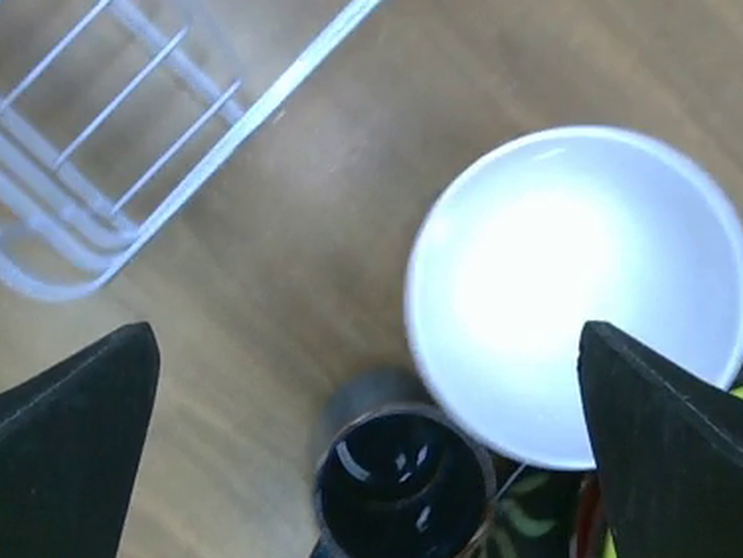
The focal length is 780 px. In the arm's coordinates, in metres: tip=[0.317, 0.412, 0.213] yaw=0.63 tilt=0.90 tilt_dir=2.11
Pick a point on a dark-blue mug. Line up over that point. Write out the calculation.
Dark-blue mug: at (402, 481)
Going straight down, the gripper lands at: (332, 293)
Gap right in the picture ≈ 0.027 m
Gap up in the picture ≈ -0.077 m
Picture right, in the arm's axes = (cos(yaw), sin(yaw)) = (cos(0.63), sin(0.63)) = (0.808, 0.589)
Picture up, in the arm's axes = (-sin(yaw), cos(yaw)) = (-0.589, 0.808)
Move = gap right × picture right + gap up × picture up = 0.027 × (0.808, 0.589) + (-0.077) × (-0.589, 0.808) = (0.067, -0.046) m
New position = tip + move = (0.317, 0.412) + (0.067, -0.046) = (0.384, 0.366) m
Length of the move = √(0.067² + (-0.046)²) = 0.081 m
Lined up before moving (within 0.02 m)? 0.081 ≥ 0.02, so no
